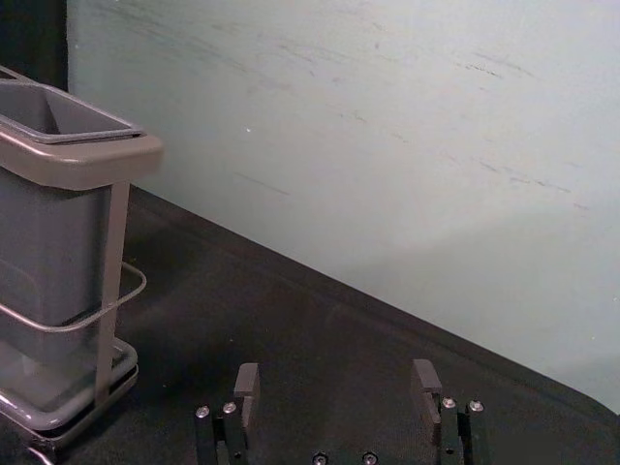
Work out how far the surface at <360, 35> is from the camera's viewpoint.
Options: 380mm | 987mm | 236mm | 613mm
613mm
If I drew a straight line from the surface at <551, 39> to the surface at <183, 331>, how long would it be?
Options: 1155mm | 617mm | 329mm
617mm
Work out how far the surface at <588, 101> is from the camera's viewpoint.
Options: 281mm | 549mm | 144mm
549mm
Distance, the surface at <588, 101> to the surface at <554, 108>?
Options: 42mm | 20mm | 29mm | 61mm
42mm
